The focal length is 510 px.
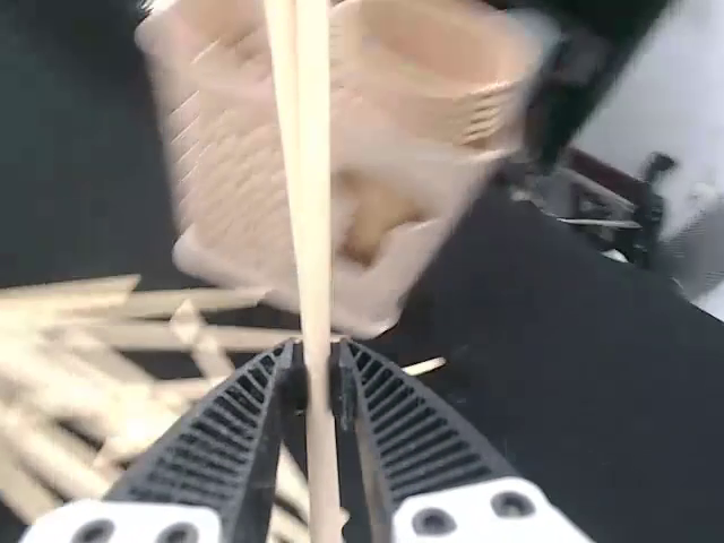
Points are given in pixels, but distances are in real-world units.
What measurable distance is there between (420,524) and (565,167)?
5.821 ft

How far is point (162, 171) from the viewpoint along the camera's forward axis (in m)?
0.338

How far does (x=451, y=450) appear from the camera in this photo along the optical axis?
0.294 feet

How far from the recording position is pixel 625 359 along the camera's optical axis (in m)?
0.358

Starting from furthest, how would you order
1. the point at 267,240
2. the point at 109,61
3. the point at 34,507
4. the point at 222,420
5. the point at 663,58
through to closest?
the point at 663,58, the point at 109,61, the point at 267,240, the point at 34,507, the point at 222,420

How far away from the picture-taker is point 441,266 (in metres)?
0.361

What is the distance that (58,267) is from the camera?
28.7 centimetres

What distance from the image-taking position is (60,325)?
0.270m

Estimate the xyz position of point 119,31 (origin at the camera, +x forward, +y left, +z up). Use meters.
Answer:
(0.396, 0.182, 0.181)

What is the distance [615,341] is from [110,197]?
35.1cm

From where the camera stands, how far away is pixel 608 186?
5.385ft

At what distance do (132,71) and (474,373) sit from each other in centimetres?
32.2

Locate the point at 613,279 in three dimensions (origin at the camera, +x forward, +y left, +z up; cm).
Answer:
(39.7, -19.7, -1.0)

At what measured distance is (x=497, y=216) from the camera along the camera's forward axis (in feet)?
1.313

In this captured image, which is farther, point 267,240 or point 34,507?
point 267,240

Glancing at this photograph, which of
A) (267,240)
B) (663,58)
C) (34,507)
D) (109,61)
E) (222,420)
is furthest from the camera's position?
(663,58)

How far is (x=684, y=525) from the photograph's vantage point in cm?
30.5

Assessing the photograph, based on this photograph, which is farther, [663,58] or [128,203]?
[663,58]

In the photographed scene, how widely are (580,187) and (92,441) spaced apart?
165.7 centimetres

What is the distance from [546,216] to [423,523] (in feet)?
1.233

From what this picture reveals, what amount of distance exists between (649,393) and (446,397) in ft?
0.493

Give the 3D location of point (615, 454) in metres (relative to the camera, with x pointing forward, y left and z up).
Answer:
(0.317, -0.159, -0.115)

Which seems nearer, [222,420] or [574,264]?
[222,420]
